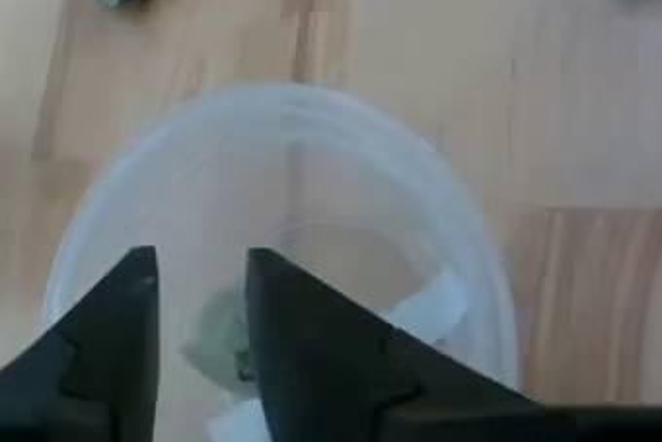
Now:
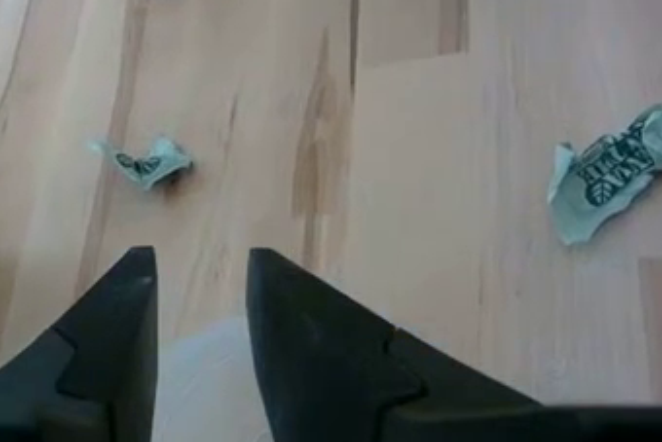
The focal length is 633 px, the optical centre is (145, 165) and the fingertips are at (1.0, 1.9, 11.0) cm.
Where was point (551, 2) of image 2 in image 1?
out of view
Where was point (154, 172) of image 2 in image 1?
out of view
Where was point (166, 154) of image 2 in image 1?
out of view
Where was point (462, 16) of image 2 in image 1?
out of view
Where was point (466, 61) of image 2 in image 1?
out of view
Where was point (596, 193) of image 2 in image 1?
out of view
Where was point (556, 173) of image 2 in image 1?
out of view
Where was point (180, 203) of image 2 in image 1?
[152, 20]
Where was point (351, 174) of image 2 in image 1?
out of view
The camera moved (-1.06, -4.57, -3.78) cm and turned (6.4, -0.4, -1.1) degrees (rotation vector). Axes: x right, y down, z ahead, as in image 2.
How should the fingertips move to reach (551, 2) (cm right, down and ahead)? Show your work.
Same point in image 1: out of view, so can't triangulate
Depth by eye ≈ 22.3 cm
Right of the camera ≈ 14.5 cm
Down from the camera ≈ -5.8 cm
From the fingertips = (right, down, depth) - fingertips = (14.5, -5.8, 22.3) - (1.0, 1.9, 11.0) = (13.5, -7.7, 11.3) cm
Between the fingers? no
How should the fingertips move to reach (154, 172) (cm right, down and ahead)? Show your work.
Same point in image 1: out of view, so can't triangulate
Depth by eye ≈ 29.3 cm
Right of the camera = (x - centre x) · depth / focal length = (154 - 145) · 29.3 / 633 = 0.4 cm
Down from the camera = (y - centre y) · depth / focal length = (172 - 165) · 29.3 / 633 = 0.3 cm
From the fingertips = (right, down, depth) - fingertips = (0.4, 0.3, 29.3) - (1.0, 1.9, 11.0) = (-0.6, -1.6, 18.3) cm
Between the fingers? no
